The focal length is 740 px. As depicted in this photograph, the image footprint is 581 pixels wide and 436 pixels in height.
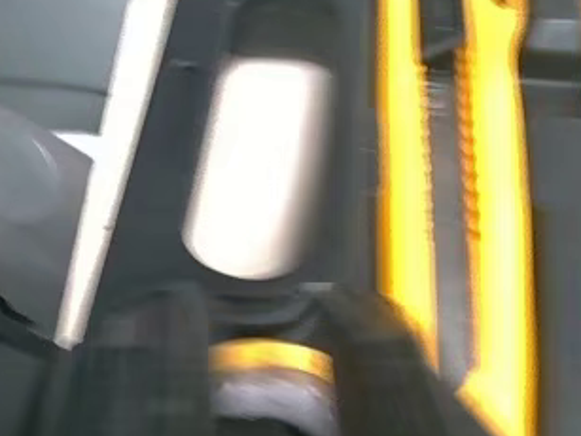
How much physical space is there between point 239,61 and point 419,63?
0.05 metres

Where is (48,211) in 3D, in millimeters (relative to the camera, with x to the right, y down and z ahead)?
(-118, -3, 353)

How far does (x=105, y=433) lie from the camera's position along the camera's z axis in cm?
6.2

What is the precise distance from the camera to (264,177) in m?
0.18

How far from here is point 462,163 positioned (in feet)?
0.55

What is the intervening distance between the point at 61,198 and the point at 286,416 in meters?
0.29

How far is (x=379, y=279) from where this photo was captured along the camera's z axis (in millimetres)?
147

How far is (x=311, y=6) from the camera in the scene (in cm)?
19.0

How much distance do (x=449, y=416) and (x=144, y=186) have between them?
9.4cm

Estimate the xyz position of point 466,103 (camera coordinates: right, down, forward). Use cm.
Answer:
(4.0, -2.6, 17.6)

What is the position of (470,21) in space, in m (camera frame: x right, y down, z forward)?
(0.043, -0.047, 0.186)

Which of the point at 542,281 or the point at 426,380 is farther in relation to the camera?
the point at 542,281

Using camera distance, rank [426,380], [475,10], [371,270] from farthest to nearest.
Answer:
[475,10]
[371,270]
[426,380]

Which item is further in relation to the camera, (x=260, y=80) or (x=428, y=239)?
(x=260, y=80)

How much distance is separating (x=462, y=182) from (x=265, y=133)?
0.05 meters

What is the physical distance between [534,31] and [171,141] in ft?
0.31

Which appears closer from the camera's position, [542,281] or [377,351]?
[377,351]

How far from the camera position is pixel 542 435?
0.13 m

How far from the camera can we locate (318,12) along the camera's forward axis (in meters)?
0.19

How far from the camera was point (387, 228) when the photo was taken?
15.3cm

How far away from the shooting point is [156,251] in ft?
0.46

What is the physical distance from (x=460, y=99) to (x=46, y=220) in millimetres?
236

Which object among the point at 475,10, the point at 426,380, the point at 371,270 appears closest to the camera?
the point at 426,380
